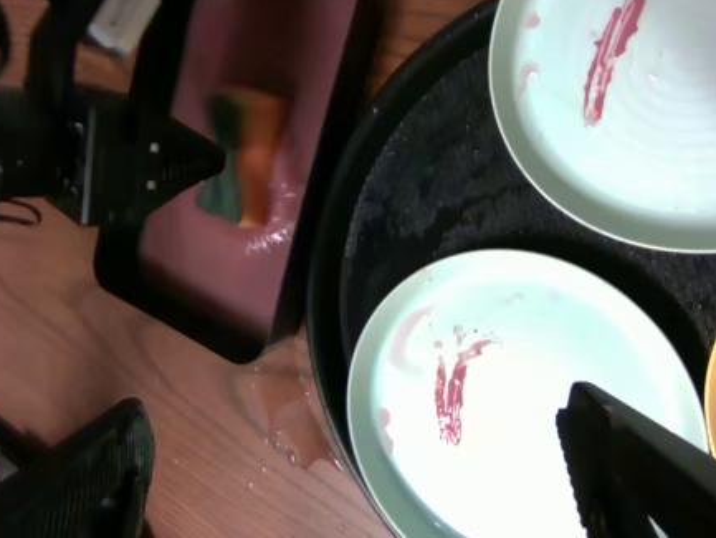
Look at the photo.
[INFO] the plate at (503, 325) left or right of hand: right
[INFO] the tray at (434, 197) fingertip range: 242 millimetres
[INFO] fingertip plane to the plate at (503, 325): 177 millimetres
